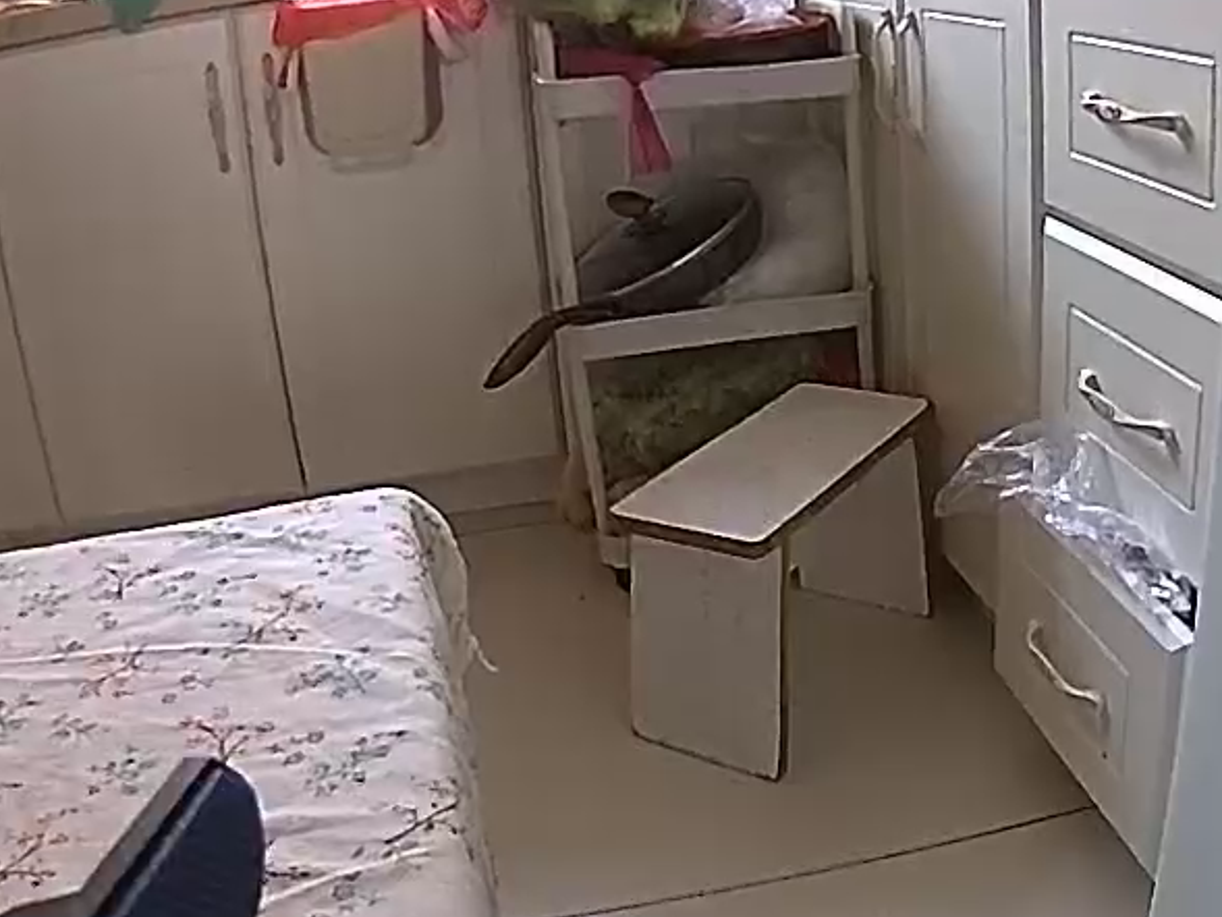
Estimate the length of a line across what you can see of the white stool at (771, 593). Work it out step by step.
True span ~ 38.4 cm
Endpoints: (767, 408), (776, 775)
Apparent span = sqrt((776 - 767)**2 + (775 - 408)**2) = 367 px
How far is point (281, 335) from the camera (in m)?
1.595
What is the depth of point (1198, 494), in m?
0.867
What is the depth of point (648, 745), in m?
1.258
